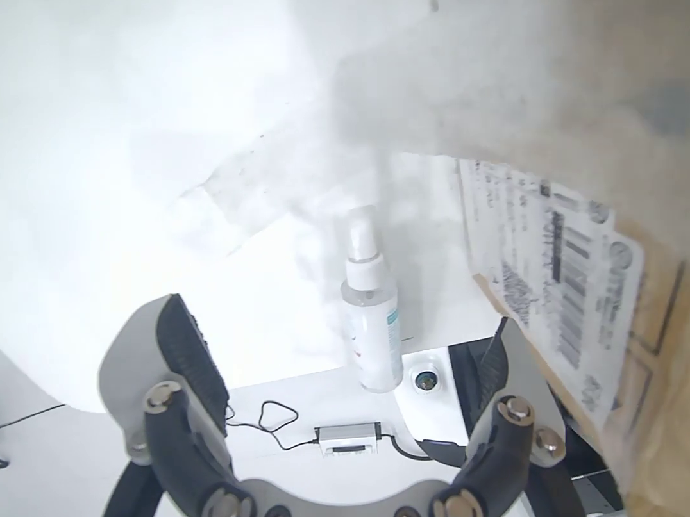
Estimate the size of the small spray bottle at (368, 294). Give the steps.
True size ≈ 14.1 cm
Opposite edges: (361, 208), (376, 392)
Size in the image = sqrt((376 - 361)^2 + (392 - 208)^2) = 185 px
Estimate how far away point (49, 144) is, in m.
0.174
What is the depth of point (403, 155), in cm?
18.5
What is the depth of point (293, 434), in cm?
132.0
